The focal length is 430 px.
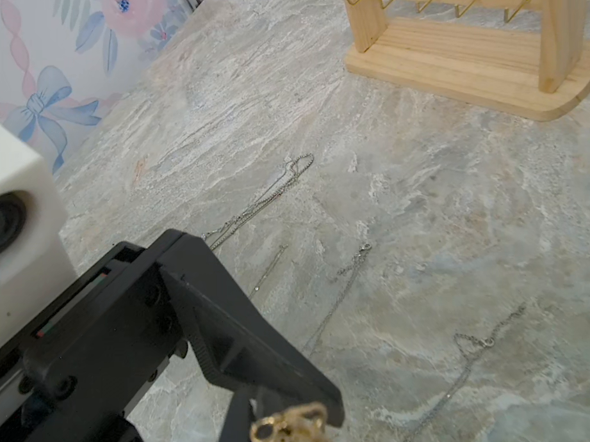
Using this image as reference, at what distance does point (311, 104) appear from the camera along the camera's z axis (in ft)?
1.701

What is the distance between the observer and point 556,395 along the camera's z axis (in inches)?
11.12

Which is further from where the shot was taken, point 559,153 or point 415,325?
point 559,153

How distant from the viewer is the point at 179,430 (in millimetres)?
364

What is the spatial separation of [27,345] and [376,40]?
19.13 inches

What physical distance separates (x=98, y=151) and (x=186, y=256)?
586 mm

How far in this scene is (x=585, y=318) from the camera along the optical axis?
0.974ft

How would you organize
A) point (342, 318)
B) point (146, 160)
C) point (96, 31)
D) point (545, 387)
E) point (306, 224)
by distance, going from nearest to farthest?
point (545, 387), point (342, 318), point (306, 224), point (146, 160), point (96, 31)

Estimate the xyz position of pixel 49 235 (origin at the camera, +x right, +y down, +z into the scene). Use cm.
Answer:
(-7.1, 0.4, 11.9)

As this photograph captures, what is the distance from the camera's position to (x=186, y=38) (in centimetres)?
77.1

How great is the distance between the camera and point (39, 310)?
0.151m

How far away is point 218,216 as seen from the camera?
18.83 inches

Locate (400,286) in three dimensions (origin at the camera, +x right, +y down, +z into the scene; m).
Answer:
(0.081, 0.047, 0.355)

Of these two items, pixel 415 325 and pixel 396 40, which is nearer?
pixel 415 325

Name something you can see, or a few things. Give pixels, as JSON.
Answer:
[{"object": "necklace", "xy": [289, 432]}]

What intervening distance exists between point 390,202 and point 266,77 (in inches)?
11.34

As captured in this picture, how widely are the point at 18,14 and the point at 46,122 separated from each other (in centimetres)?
17.5

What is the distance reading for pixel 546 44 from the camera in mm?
350
